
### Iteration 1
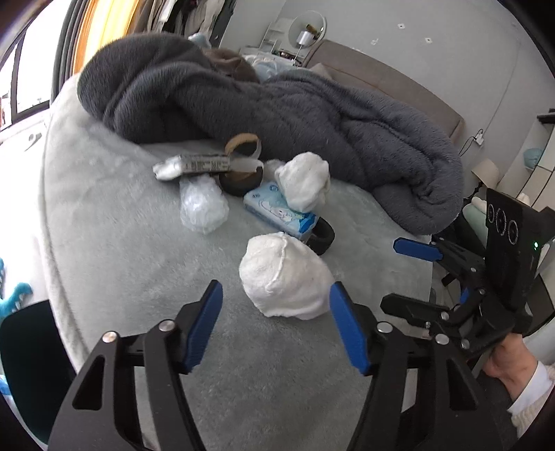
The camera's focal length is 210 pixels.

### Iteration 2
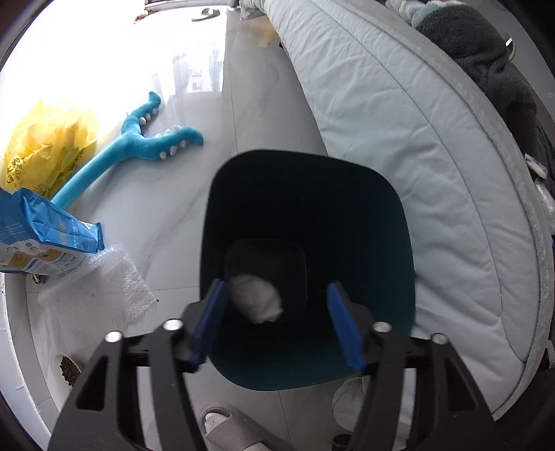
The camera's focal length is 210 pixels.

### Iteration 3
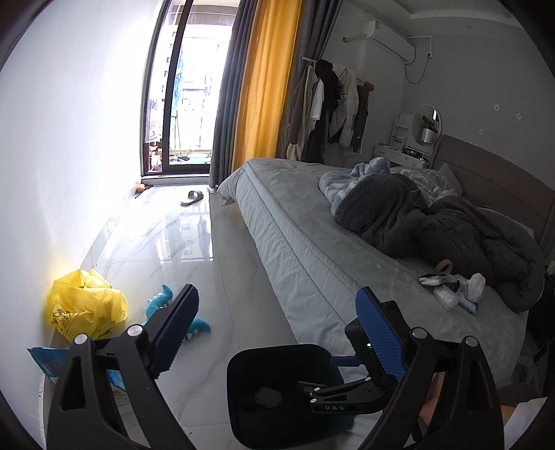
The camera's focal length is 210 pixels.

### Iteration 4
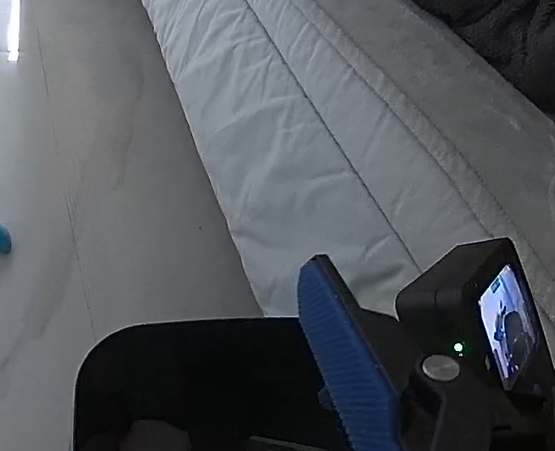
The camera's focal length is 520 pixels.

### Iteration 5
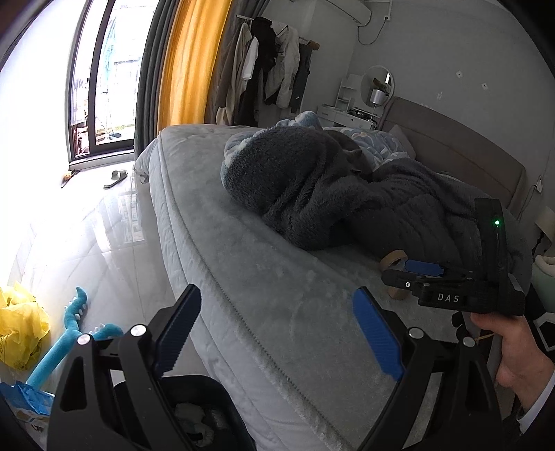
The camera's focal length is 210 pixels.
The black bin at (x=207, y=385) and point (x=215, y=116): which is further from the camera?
Point (x=215, y=116).
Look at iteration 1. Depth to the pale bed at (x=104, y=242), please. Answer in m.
Roughly 0.126 m.
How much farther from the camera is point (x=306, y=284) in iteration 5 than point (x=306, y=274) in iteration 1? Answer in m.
0.149 m.
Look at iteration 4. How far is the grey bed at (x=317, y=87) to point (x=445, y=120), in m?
Roughly 0.120 m.
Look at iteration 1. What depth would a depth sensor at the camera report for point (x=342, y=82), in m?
Roughly 1.471 m.
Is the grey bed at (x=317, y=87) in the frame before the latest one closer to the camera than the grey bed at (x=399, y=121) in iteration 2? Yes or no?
No.
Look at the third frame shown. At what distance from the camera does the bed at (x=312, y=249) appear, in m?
Roughly 0.497 m.
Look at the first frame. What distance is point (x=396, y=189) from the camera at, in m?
Roughly 0.365 m.
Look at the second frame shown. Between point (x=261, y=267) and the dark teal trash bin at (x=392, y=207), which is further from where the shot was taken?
Point (x=261, y=267).
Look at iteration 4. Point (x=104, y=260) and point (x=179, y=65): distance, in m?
Roughly 0.279 m.
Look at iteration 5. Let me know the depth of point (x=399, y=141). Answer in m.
Roughly 1.396 m.
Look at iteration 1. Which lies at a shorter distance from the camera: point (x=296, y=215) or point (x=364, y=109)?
Point (x=296, y=215).
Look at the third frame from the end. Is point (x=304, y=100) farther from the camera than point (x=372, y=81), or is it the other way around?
Point (x=372, y=81).
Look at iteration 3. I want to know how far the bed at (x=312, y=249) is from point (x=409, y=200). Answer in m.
Roughly 0.298 m.
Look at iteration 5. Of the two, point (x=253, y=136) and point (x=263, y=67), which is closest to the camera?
Point (x=253, y=136).
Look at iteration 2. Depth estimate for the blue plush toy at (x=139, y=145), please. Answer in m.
Roughly 0.413 m.
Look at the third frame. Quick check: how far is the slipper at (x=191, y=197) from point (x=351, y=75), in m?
Roughly 1.937 m.
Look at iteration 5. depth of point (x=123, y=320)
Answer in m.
Roughly 0.532 m.
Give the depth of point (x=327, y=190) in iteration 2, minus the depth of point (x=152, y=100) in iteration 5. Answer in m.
-0.947 m.
